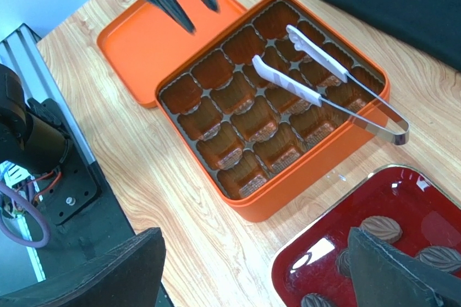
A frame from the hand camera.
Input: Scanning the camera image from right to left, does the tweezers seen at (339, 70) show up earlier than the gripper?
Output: yes
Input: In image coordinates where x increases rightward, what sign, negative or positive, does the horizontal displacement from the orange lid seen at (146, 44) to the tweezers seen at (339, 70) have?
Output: positive
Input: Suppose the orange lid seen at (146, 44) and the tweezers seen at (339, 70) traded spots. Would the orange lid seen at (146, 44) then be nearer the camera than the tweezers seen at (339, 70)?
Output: yes
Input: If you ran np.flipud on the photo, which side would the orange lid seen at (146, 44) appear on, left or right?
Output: left
